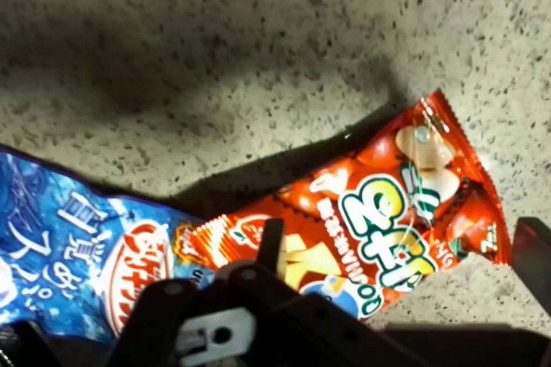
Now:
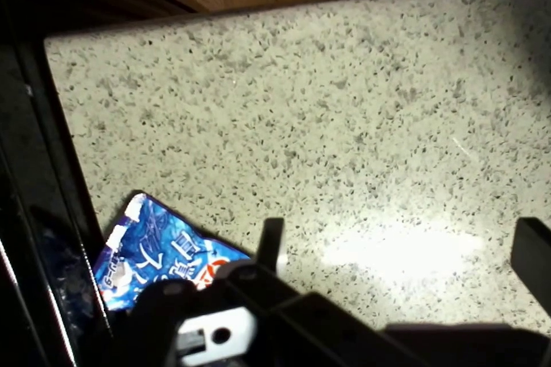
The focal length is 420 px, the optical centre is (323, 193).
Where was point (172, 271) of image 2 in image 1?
[68, 254]
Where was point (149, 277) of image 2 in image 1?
[36, 270]
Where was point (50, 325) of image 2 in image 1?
out of view
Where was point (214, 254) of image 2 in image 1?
[131, 218]
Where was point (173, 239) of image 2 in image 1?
[60, 206]
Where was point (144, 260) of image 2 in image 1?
[21, 245]
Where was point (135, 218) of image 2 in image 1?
out of view
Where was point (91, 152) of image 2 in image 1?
out of view
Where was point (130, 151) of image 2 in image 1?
out of view
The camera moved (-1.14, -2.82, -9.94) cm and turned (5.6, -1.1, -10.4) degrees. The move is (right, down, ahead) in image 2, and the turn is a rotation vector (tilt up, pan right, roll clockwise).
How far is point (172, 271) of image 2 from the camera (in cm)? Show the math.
Match in image 1: (68, 254)
Lens distortion: small
With the camera's turn undone = (68, 254) rotated by (-5.6, 1.1, 10.4) degrees = (65, 249)
Parallax in x = 65 − 172 = -107 px
Pixels from centre = 65 − 323 = -258 px
Depth = (focal length × move right − pixels from centre × move ahead) / parallax = (420 × (-1.14) − (-258) × (-9.94)) / (-107) = (-478.8 − 2564.52) / (-107) = -3043.32 / (-107) = 28.4 cm
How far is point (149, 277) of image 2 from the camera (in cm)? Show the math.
Match in image 1: (36, 270)
Lens distortion: small
With the camera's turn undone = (36, 270) rotated by (-5.6, 1.1, 10.4) degrees = (30, 259)
Parallax in x = 30 − 149 = -119 px
Pixels from centre = 30 − 323 = -293 px
Depth = (focal length × move right − pixels from centre × move ahead) / parallax = (420 × (-1.14) − (-293) × (-9.94)) / (-119) = (-478.8 − 2912.42) / (-119) = -3391.22 / (-119) = 28.5 cm
